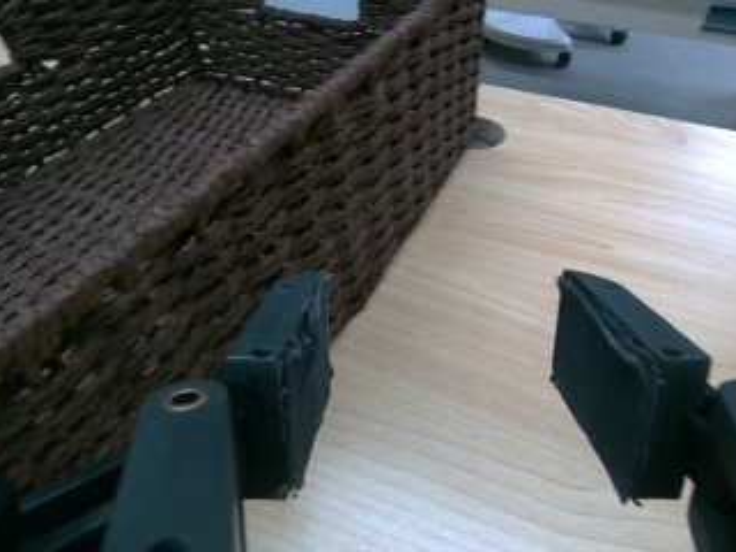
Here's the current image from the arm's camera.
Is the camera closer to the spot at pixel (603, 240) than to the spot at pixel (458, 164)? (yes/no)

yes

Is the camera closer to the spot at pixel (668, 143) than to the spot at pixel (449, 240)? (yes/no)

no

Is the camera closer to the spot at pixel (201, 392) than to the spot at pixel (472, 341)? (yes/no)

yes

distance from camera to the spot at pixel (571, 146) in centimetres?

36.9 cm

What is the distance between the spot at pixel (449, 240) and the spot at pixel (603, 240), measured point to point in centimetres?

9.5 cm

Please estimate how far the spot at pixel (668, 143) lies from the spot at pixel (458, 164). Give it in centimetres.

16.6 cm

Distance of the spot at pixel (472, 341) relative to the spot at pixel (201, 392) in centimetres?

19.6 cm

